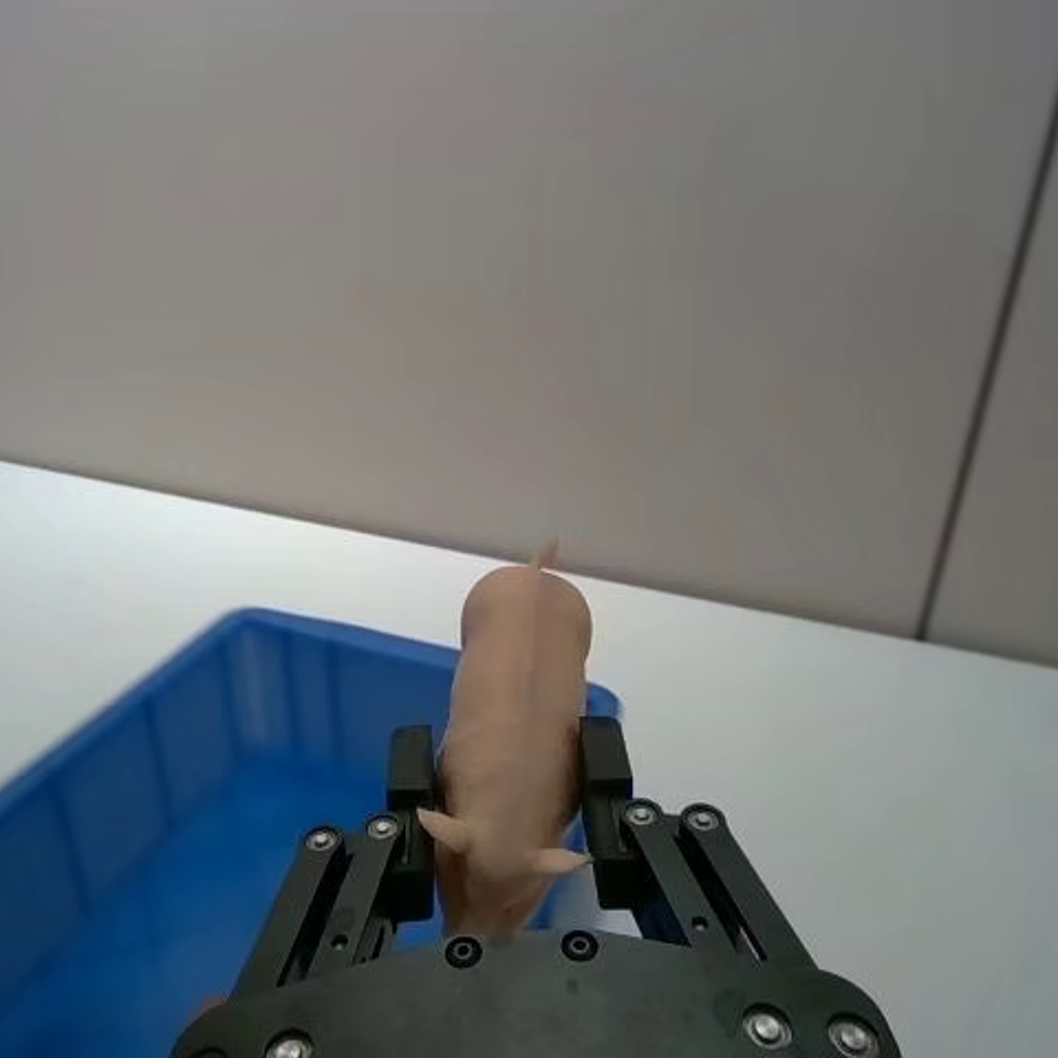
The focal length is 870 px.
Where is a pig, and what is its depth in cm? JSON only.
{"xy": [516, 706], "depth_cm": 16.0}
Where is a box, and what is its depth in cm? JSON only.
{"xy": [89, 770], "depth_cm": 30.9}
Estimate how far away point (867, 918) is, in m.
0.331
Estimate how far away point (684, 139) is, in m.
0.455
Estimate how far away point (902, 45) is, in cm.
40.3
